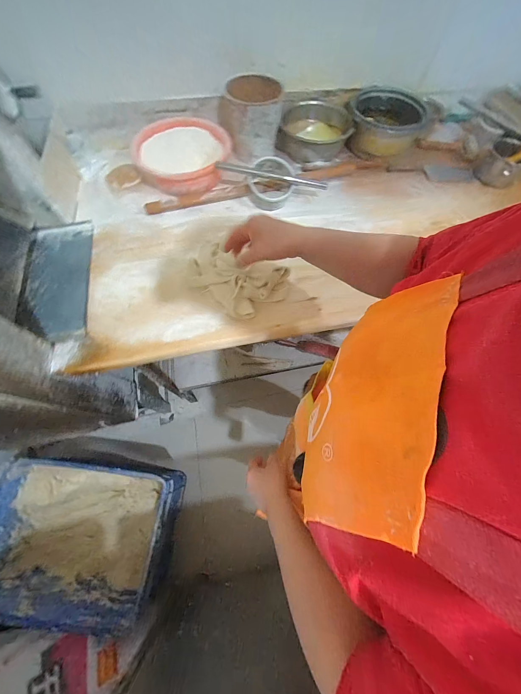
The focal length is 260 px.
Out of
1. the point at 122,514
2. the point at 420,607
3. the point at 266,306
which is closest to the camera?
the point at 420,607

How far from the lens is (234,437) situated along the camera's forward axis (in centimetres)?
125.1

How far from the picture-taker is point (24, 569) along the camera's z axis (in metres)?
1.001

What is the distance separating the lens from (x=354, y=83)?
0.869 metres

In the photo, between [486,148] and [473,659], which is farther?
[486,148]

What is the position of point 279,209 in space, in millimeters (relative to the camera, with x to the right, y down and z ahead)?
(54, -395, 713)

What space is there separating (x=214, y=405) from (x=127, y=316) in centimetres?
76.9

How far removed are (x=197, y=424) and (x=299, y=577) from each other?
973 mm

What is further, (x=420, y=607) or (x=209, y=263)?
(x=209, y=263)

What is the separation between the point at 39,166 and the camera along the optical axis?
23.03 inches

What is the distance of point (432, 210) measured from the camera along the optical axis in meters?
0.721

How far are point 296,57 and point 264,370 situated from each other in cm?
106.5

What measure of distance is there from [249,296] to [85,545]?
3.929ft

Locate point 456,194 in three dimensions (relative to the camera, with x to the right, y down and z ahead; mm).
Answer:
(586, -458, 735)

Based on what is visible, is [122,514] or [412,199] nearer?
[412,199]

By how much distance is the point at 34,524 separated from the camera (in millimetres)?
1067

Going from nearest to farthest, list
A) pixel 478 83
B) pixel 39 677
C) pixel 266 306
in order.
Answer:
pixel 266 306, pixel 478 83, pixel 39 677

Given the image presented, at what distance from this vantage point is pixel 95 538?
1078mm

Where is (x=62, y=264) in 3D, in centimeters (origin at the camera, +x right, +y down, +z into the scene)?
(-47.9, -20.2, 62.1)

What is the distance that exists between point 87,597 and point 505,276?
139.2 cm

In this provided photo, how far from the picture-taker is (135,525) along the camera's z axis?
1.041 meters

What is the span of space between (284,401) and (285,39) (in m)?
1.298

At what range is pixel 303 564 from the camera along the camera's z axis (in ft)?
1.180
